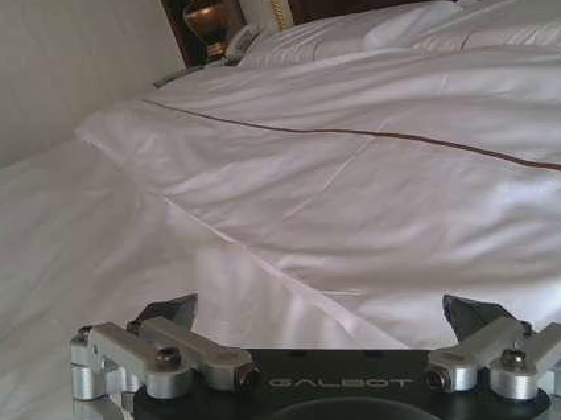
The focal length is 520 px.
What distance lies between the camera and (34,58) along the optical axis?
10.645 feet

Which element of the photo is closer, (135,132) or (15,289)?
(15,289)

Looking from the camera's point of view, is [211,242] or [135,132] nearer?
[211,242]

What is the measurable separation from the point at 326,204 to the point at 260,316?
0.119 m

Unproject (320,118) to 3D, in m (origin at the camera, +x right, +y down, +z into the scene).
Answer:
(0.052, -0.119, 0.667)

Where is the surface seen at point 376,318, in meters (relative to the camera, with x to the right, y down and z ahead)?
(0.062, 0.070, 0.334)

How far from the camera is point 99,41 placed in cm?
339.4

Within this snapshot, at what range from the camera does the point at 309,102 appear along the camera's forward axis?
746mm

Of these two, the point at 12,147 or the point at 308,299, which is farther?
the point at 12,147

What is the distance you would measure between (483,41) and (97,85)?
3.086 m

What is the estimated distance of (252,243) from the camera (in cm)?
49.3

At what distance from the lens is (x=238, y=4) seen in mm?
2584

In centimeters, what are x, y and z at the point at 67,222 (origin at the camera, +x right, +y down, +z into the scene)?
(-32.8, 1.9, 80.9)

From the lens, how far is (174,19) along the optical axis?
3.482 m

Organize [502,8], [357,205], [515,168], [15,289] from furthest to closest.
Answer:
[502,8]
[15,289]
[357,205]
[515,168]

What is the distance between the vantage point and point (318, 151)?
0.582 m

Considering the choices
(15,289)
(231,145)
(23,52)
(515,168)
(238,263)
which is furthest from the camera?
(23,52)

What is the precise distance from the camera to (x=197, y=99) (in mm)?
1122

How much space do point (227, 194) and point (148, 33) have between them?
10.626 feet

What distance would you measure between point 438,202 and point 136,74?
3.476 meters

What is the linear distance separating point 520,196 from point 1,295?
0.599m

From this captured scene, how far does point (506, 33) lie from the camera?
2.678 ft

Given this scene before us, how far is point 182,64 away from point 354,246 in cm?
350.3
